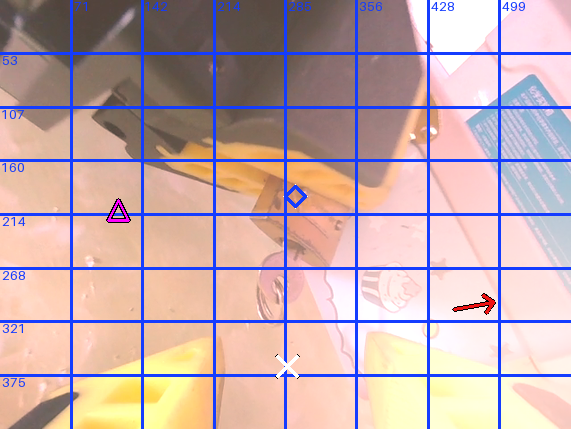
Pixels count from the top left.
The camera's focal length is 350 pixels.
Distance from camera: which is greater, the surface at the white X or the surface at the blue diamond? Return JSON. {"result": "surface at the white X"}
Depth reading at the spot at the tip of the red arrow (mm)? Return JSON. {"result_mm": 105}
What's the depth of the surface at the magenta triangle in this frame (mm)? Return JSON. {"result_mm": 157}
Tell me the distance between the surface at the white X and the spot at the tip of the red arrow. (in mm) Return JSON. {"result_mm": 101}
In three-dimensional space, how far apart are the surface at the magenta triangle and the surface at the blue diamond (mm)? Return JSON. {"result_mm": 102}
